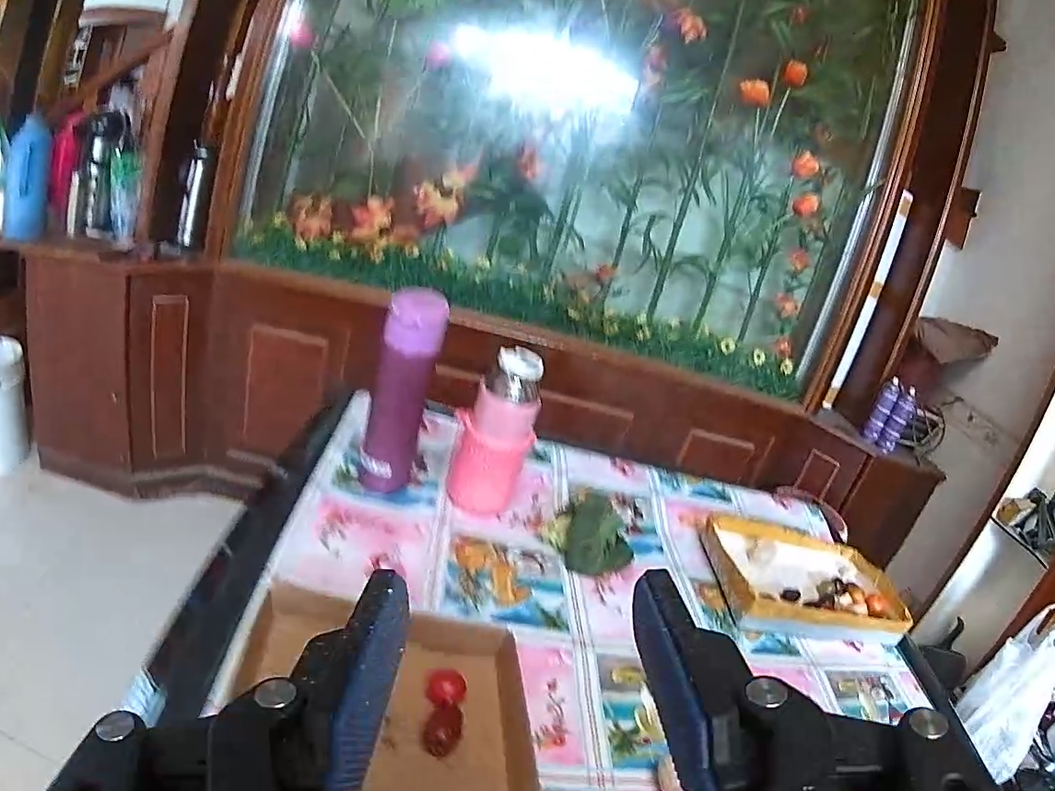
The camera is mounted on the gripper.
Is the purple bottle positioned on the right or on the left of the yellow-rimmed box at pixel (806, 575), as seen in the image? Left
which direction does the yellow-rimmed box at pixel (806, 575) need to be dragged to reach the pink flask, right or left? Left
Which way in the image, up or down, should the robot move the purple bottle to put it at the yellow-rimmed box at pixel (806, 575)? Down
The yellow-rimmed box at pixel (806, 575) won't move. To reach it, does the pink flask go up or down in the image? Down
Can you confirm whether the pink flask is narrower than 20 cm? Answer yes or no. Yes
